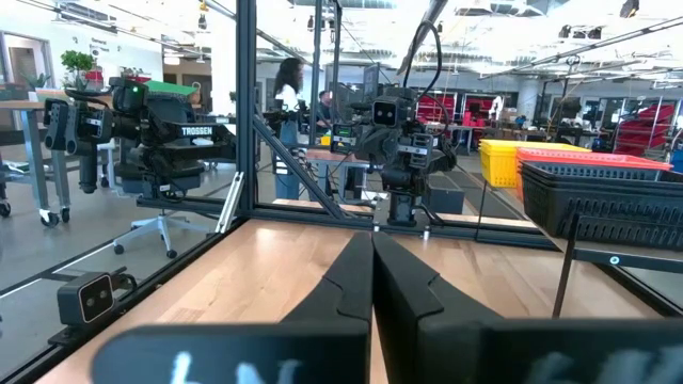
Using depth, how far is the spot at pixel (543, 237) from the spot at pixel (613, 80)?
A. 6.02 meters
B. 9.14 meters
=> A
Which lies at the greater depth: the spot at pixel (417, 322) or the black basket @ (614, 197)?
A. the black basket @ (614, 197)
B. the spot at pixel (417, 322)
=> A
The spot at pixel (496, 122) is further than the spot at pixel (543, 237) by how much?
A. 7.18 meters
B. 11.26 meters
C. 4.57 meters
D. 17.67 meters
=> C
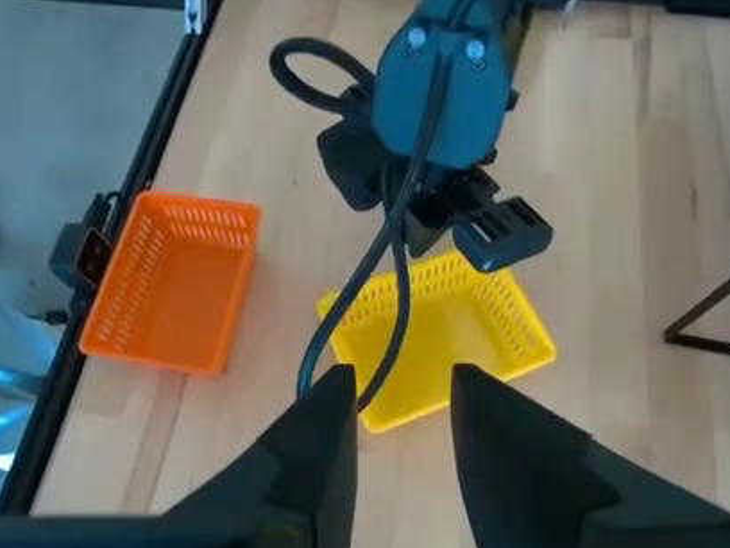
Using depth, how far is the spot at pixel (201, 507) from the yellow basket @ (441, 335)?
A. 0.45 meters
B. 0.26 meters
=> A
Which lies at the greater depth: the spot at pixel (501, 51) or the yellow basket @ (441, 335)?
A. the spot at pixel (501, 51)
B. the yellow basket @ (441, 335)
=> B
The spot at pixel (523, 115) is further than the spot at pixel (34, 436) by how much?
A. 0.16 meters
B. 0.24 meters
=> A
